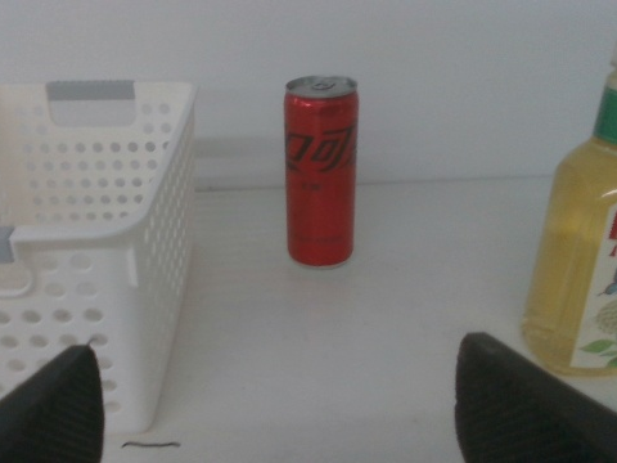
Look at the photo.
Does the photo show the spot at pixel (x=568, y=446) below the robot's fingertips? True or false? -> True.
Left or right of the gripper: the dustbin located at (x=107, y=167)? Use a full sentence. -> In the photo, the dustbin located at (x=107, y=167) is found to the left of the gripper.
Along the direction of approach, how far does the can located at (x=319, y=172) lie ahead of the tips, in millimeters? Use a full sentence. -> Along the gripper's pointing direction, the can located at (x=319, y=172) lies ahead of the fingertips by 324 millimeters.
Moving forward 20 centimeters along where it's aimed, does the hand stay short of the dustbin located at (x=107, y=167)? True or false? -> true
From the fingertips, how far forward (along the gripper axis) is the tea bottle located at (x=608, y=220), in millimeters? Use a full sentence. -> The fingertips would draw even with the tea bottle located at (x=608, y=220) after a forward move of 186 millimeters.
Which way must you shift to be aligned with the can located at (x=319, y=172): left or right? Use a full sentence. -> The lateral correction needed for the can located at (x=319, y=172) is to the right.
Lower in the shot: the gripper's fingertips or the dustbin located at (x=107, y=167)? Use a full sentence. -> In the shot, the gripper's fingertips appear lower than the dustbin located at (x=107, y=167).
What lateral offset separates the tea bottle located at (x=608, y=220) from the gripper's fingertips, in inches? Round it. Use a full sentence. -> Taken left-right from the claw, the tea bottle located at (x=608, y=220) is located 7 inches to the right.
